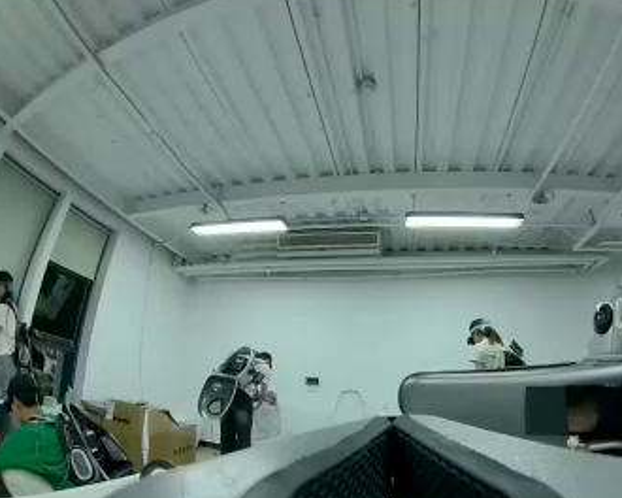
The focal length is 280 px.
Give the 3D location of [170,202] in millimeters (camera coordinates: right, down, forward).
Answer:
(-1672, -556, 3394)

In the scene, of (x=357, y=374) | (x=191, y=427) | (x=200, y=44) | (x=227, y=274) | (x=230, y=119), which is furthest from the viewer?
(x=227, y=274)

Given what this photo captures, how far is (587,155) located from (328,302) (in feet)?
11.71

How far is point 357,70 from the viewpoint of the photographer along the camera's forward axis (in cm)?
181.0

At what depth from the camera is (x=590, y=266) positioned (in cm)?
291.3

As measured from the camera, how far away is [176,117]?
2.38m

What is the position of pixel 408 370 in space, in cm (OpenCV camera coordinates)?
(119.9, 156.9, 329.2)

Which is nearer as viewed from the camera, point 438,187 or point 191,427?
point 438,187

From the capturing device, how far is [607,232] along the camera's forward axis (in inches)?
99.86

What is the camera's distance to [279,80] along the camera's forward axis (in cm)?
196.9

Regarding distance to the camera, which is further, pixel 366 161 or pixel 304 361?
pixel 304 361

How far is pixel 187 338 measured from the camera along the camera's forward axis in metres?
4.42

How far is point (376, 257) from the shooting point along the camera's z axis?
362.0cm

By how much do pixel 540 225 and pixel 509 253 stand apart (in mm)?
608

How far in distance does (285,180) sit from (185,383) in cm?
338.2

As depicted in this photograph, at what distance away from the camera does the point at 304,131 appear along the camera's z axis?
2.38m

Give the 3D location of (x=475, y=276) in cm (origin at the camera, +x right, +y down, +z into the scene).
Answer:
(230.6, 36.1, 355.3)

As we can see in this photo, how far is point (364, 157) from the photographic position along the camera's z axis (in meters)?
2.53

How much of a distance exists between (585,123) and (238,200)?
10.845ft

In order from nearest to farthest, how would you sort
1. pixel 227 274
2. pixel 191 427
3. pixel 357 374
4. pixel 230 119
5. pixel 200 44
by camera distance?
pixel 200 44 < pixel 230 119 < pixel 191 427 < pixel 357 374 < pixel 227 274

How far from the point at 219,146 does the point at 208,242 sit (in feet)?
7.04

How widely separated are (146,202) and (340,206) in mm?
2432

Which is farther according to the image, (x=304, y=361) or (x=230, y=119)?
(x=304, y=361)
